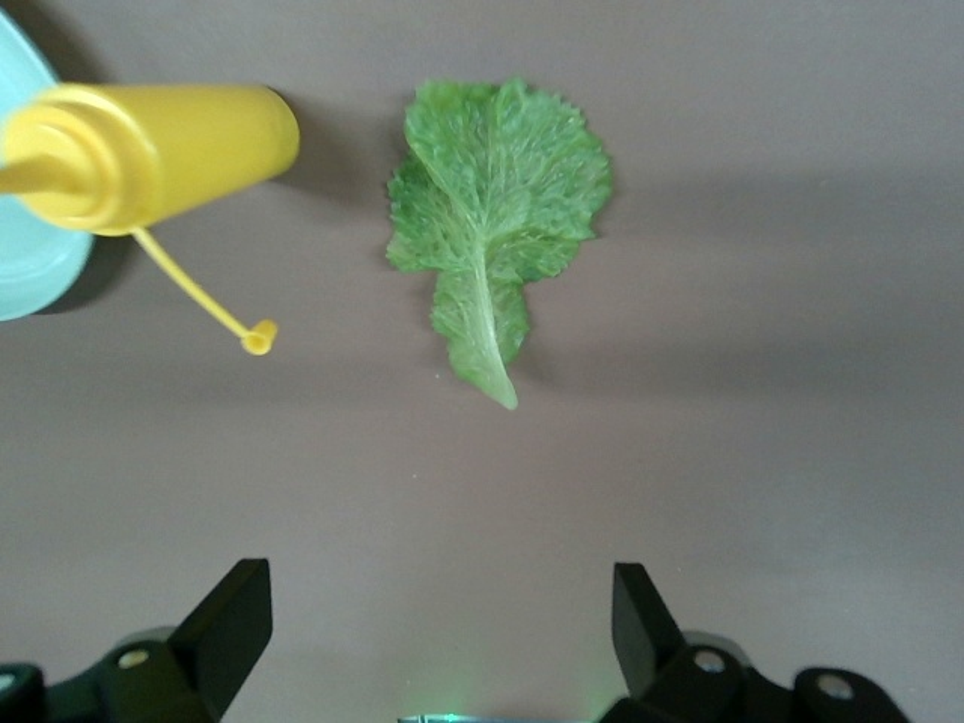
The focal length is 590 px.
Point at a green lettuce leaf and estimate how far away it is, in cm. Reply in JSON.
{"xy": [497, 192], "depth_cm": 30.3}
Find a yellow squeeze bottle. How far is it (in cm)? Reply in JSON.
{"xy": [106, 158], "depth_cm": 17.9}
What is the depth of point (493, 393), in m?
0.331
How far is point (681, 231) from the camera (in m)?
0.324
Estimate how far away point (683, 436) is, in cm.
38.4
